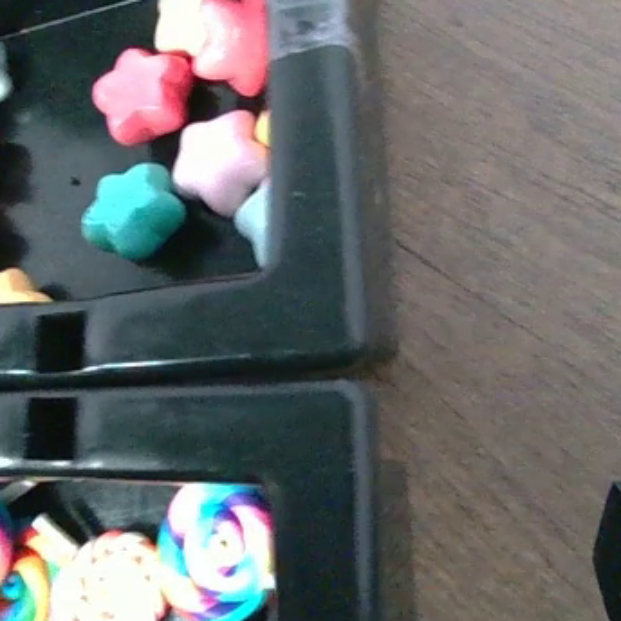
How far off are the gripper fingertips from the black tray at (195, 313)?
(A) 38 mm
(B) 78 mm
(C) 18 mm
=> A
